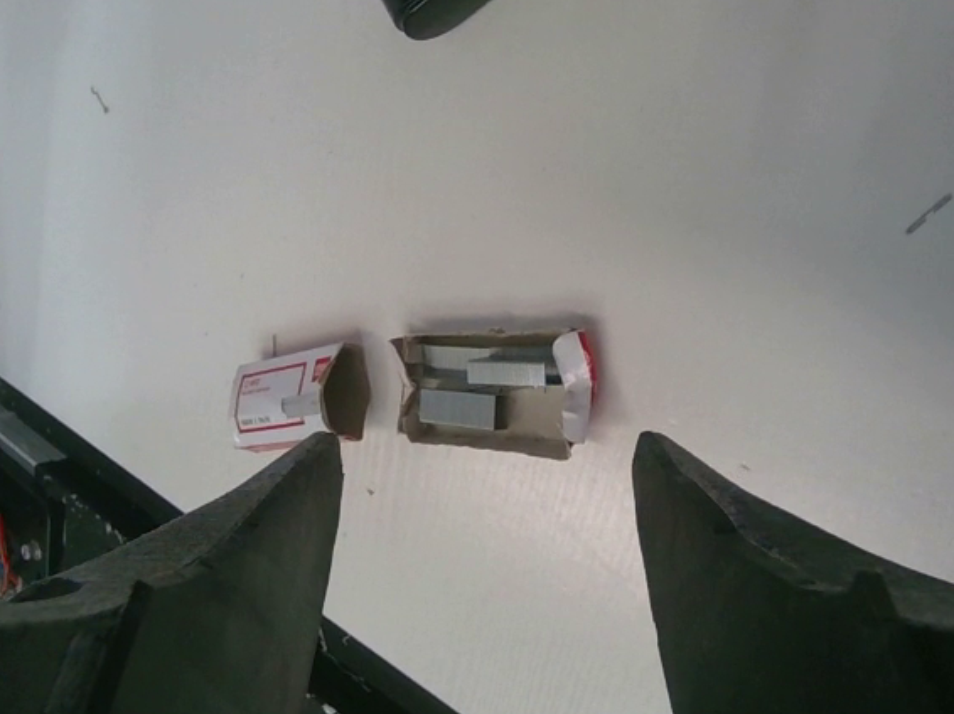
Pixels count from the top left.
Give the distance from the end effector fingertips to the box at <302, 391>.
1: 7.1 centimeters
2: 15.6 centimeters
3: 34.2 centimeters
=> 2
